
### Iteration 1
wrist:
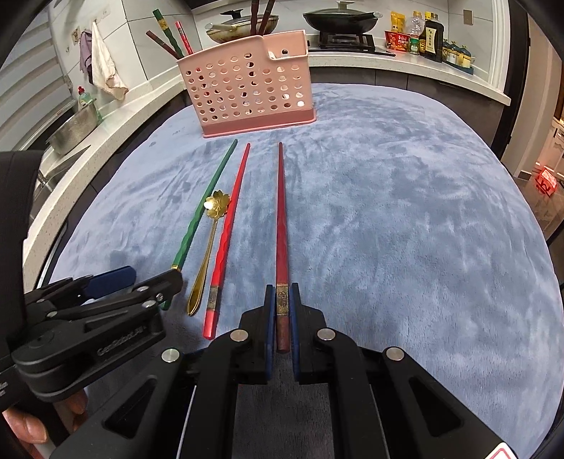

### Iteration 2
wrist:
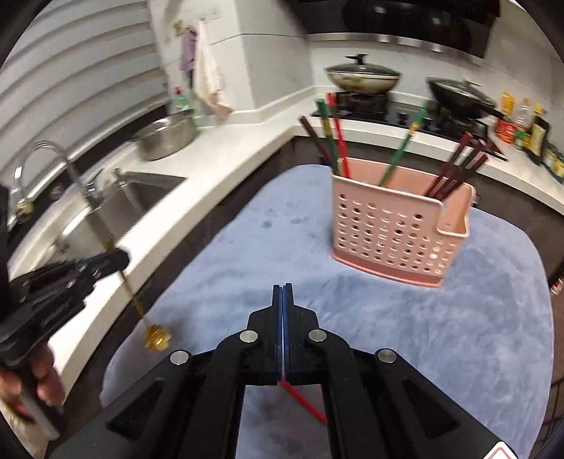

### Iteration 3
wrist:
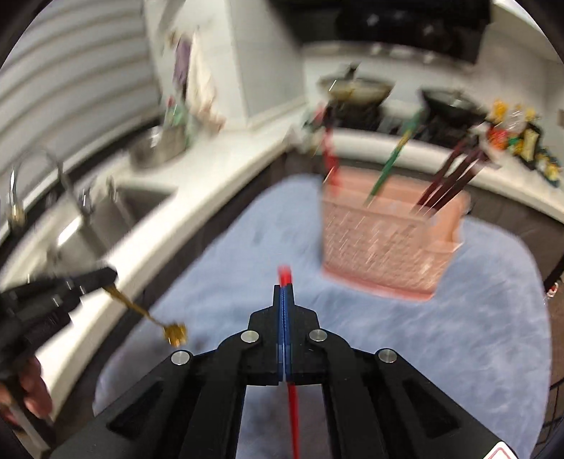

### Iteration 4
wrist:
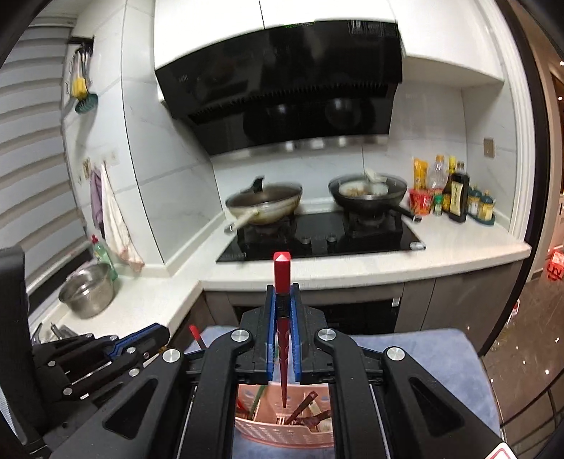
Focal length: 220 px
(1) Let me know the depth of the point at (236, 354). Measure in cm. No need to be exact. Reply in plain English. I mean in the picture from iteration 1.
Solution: From the lens, the point at (236, 354) is about 7 centimetres away.
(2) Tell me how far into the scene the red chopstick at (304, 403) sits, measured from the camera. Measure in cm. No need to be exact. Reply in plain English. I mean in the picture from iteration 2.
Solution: Looking through the camera, the red chopstick at (304, 403) is about 19 centimetres away.
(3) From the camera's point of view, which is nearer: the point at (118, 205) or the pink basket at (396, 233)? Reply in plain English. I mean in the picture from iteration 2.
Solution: Depth-wise, of the point at (118, 205) and the pink basket at (396, 233), the nearer is the pink basket at (396, 233).
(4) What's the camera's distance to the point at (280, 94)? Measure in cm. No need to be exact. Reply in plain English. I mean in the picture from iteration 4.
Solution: Along the camera's viewing axis, the point at (280, 94) is 74 centimetres out.
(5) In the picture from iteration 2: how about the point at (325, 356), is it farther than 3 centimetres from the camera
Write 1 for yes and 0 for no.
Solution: 1
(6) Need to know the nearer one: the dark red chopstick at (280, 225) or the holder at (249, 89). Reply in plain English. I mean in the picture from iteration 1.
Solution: Of the dark red chopstick at (280, 225) and the holder at (249, 89), the one in front from the camera's view is the dark red chopstick.
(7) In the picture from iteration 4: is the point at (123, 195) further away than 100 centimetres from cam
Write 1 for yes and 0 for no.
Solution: 0
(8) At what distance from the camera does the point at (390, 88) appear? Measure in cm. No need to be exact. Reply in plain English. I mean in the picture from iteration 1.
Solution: From where the picture was taken, the point at (390, 88) is about 41 centimetres away.
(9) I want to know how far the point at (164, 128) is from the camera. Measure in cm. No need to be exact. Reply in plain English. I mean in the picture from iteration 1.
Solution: Looking through the camera, the point at (164, 128) is about 42 centimetres away.
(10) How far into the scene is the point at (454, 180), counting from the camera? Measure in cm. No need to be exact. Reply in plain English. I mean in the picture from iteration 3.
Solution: The point at (454, 180) appears at a camera distance of 16 centimetres.
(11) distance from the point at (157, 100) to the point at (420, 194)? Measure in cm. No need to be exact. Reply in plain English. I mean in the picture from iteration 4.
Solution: The point at (157, 100) and the point at (420, 194) sit about 120 centimetres from each other.
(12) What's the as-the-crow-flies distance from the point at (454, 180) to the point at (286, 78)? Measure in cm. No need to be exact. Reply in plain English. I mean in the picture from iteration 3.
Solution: The 3D distance between the point at (454, 180) and the point at (286, 78) comes to 99 centimetres.
